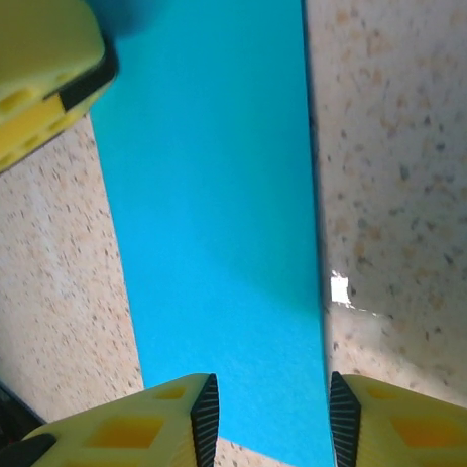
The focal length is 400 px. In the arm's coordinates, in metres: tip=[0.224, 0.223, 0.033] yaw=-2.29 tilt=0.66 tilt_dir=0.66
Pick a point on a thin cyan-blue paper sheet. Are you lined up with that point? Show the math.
Thin cyan-blue paper sheet: at (201, 121)
Where the gripper would land if lowered straight down: (330, 342)
Error right in the image ≈ -0.044 m
Error up in the image ≈ 0.060 m
Image right, in the arm's axes = (cos(yaw), sin(yaw)) = (cos(-2.29), sin(-2.29)) = (-0.659, -0.752)
Image up, in the arm's axes = (-sin(yaw), cos(yaw)) = (0.752, -0.659)
Move = error right × image right + error up × image up = -0.044 × (-0.659, -0.752) + 0.060 × (0.752, -0.659) = (0.074, -0.006) m
Target = tip + move = (0.224, 0.223) + (0.074, -0.006) = (0.298, 0.217) m
Length of the move = √(0.074² + (-0.006)²) = 0.074 m
Lined up (within 0.02 m)? 0.074 ≥ 0.02, so no
